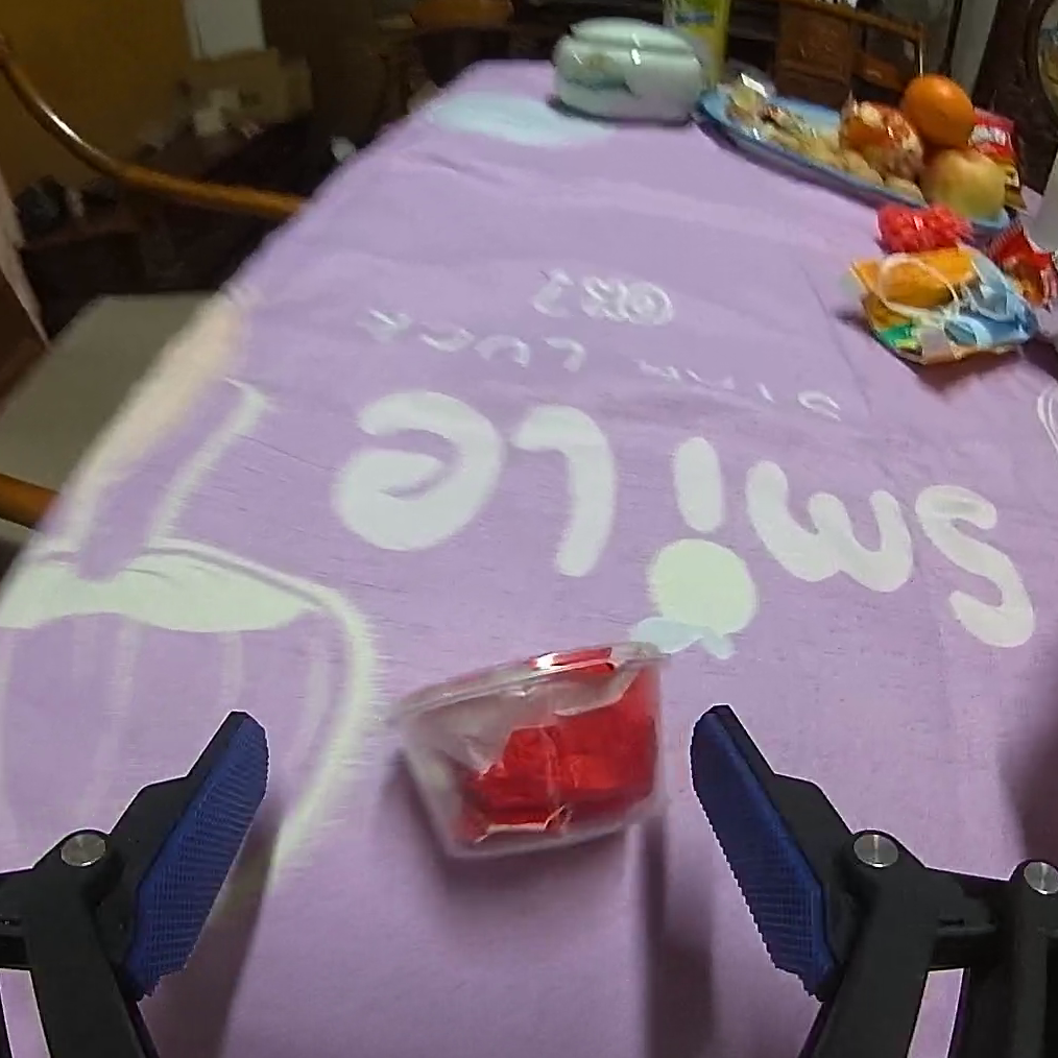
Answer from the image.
[INFO] true width of the red tub near (x=539, y=761): 4 centimetres
